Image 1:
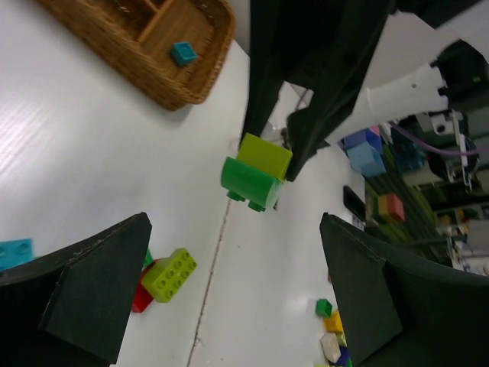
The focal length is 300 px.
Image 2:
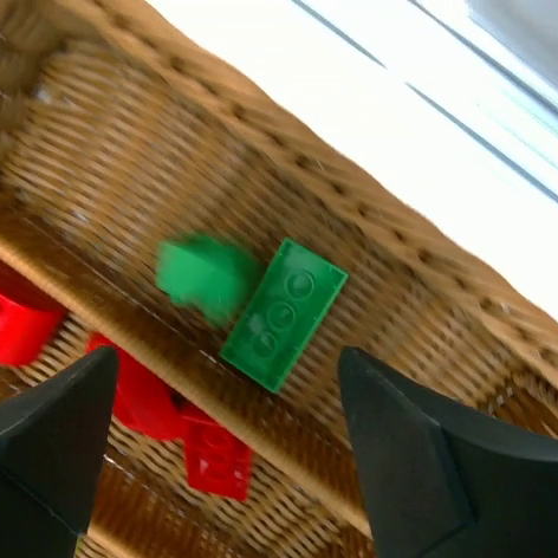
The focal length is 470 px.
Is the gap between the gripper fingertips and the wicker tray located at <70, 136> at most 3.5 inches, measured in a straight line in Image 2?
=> No
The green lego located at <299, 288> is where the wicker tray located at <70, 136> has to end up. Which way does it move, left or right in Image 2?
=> right
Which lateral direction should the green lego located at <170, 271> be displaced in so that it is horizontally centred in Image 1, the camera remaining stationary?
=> right
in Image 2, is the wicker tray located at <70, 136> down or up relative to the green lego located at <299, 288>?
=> up
